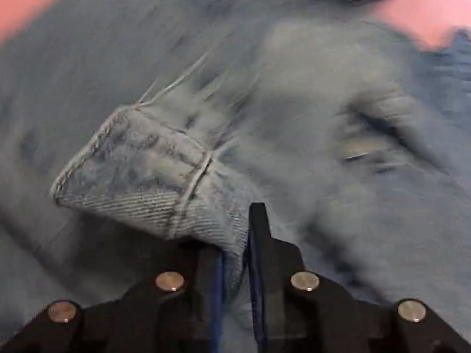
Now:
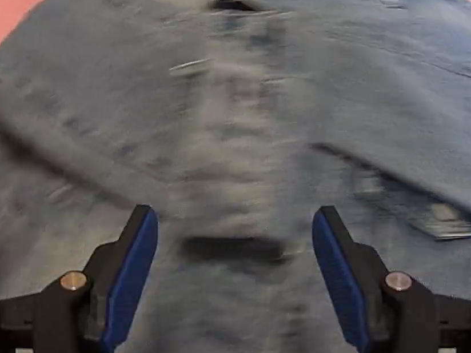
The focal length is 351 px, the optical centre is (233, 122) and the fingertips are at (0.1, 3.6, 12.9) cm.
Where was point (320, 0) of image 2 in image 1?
[462, 148]
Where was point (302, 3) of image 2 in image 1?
[450, 149]
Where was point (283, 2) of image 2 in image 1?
[437, 143]
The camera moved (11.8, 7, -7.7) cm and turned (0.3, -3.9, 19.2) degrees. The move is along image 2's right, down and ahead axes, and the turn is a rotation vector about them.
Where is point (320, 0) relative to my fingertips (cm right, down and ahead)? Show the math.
In image 1: (462, 148)
Lens distortion: too large to triangulate
Depth by eye: about 31.1 cm
Right of the camera: about 8.3 cm
Down from the camera: about -11.6 cm
Offset = (right, down, depth) - fingertips = (8.3, -11.6, 31.1) - (0.1, 3.6, 12.9) = (8.2, -15.2, 18.2) cm
If I closed now, would that point be between the fingertips? no
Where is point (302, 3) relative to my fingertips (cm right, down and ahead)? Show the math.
In image 1: (450, 149)
Lens distortion: too large to triangulate
Depth by eye: about 31.0 cm
Right of the camera: about 6.5 cm
Down from the camera: about -11.1 cm
Offset = (right, down, depth) - fingertips = (6.5, -11.1, 31.0) - (0.1, 3.6, 12.9) = (6.4, -14.7, 18.1) cm
If I closed now, would that point be between the fingertips? no
